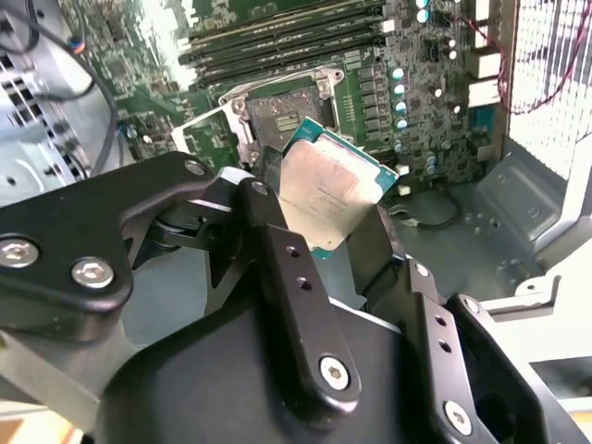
Seen from the camera, the cpu at [328, 191] lies at a depth of fifteen centimetres.
When the surface at [191, 62] and the surface at [437, 198] are compared by distance to the camera, the closer is the surface at [191, 62].
The depth gap between the surface at [186, 381] and the farther surface at [156, 252] is four centimetres.
From the lens, the surface at [64, 16] is about twenty-seven centimetres away.
The distance between the lens and the surface at [384, 65] is twenty-eight centimetres.
Along the camera's viewing axis, the surface at [98, 207] is seven centimetres out.
